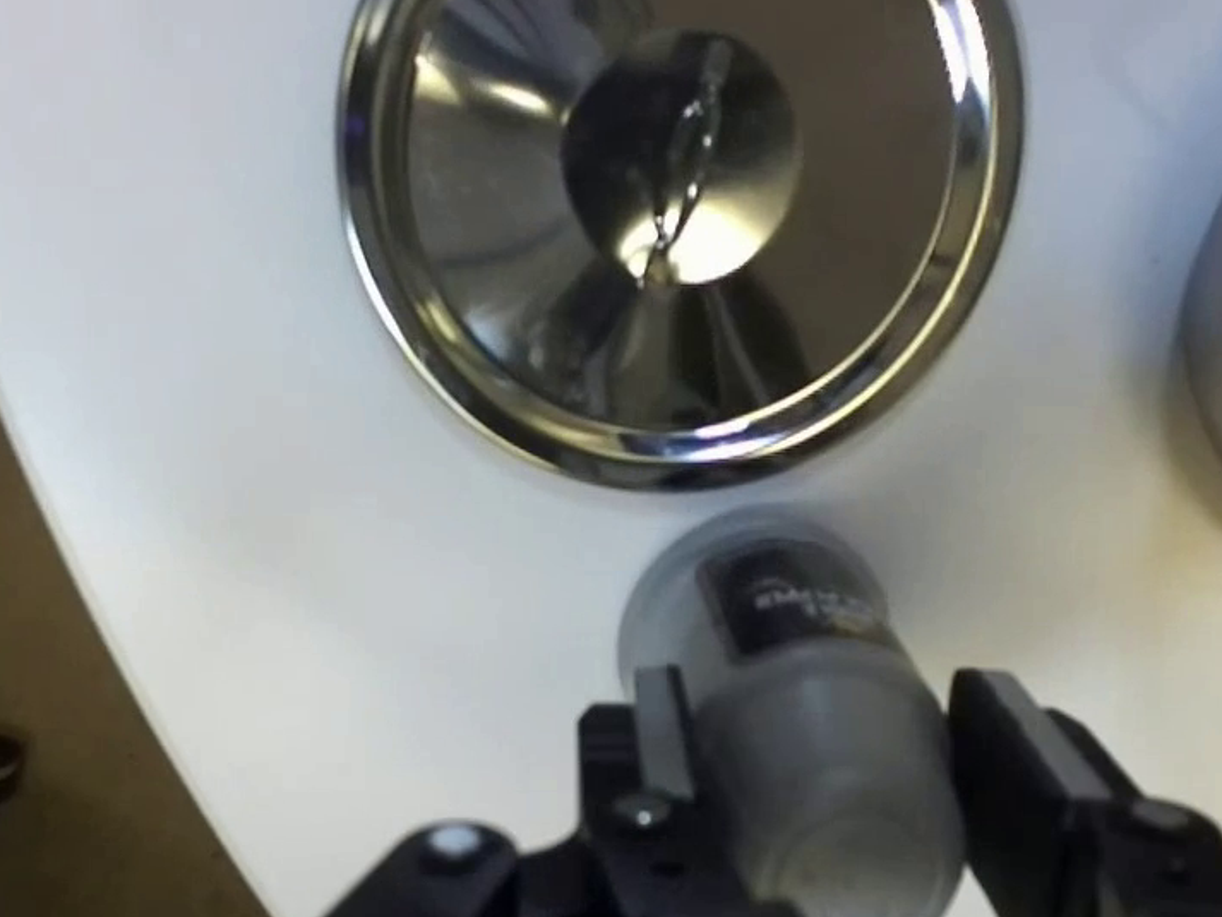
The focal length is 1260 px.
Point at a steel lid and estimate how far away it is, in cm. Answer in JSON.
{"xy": [679, 180], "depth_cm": 19.0}
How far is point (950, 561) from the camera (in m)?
0.214
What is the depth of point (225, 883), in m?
1.229
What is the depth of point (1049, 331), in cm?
19.9
